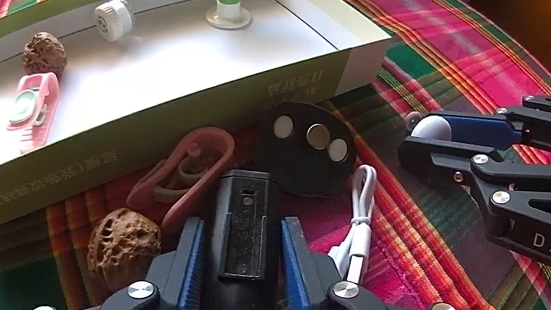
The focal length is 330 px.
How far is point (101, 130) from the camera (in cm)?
11.3
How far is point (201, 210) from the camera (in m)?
0.12
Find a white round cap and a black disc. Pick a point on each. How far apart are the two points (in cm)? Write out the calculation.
White round cap: at (114, 19), depth: about 18.9 cm
Black disc: at (305, 171), depth: about 13.3 cm
Gap in the image plane: about 14.1 cm
Depth gap = 18.9 - 13.3 = 5.6 cm
Straight-line distance = sqrt(gap in the image plane^2 + depth gap^2) = sqrt(14.1^2 + 5.6^2) = 15.2 cm
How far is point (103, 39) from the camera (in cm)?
20.8
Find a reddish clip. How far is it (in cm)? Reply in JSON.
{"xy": [188, 171], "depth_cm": 13.2}
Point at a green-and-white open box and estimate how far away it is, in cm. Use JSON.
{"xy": [146, 123], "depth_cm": 12.3}
